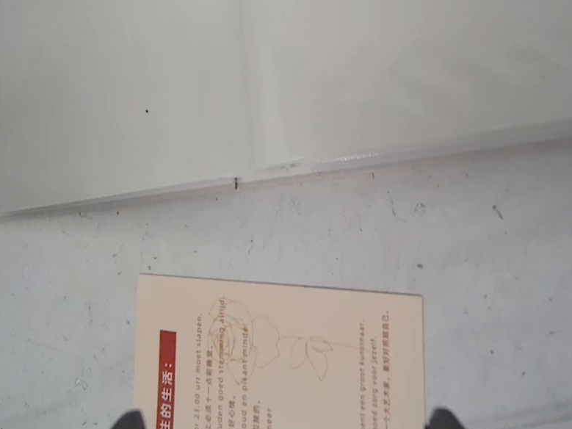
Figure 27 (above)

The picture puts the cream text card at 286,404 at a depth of 22.2 centimeters.
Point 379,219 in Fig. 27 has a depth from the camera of 20.4 centimeters.
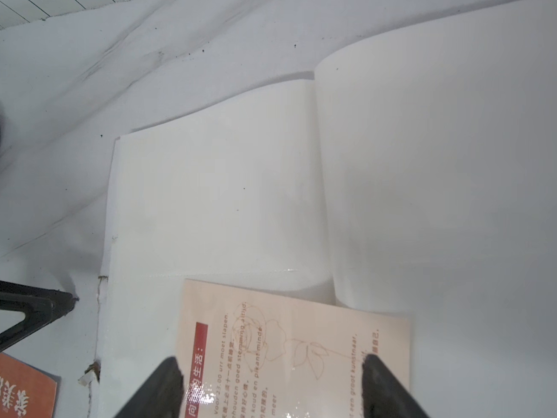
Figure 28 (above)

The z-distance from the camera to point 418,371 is 14.5 centimeters.
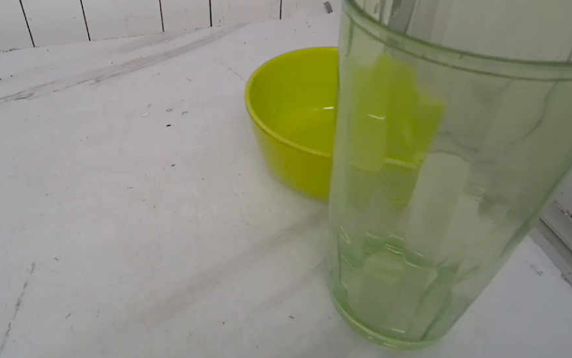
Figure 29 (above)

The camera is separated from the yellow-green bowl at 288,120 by 30.5 centimeters.
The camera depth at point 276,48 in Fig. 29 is 42.9 centimeters.
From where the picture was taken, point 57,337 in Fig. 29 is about 19.9 centimeters away.
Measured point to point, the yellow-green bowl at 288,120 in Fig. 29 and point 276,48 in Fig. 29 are 15.0 centimeters apart.
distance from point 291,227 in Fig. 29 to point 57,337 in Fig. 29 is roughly 13.4 centimeters
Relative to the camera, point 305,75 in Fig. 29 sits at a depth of 30.5 centimeters.
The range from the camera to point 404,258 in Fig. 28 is 15.8 centimeters.
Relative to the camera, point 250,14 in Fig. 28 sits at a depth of 23.8 centimeters.
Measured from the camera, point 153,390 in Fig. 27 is 25.5 centimeters away.
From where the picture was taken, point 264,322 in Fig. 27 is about 22.8 centimeters away.
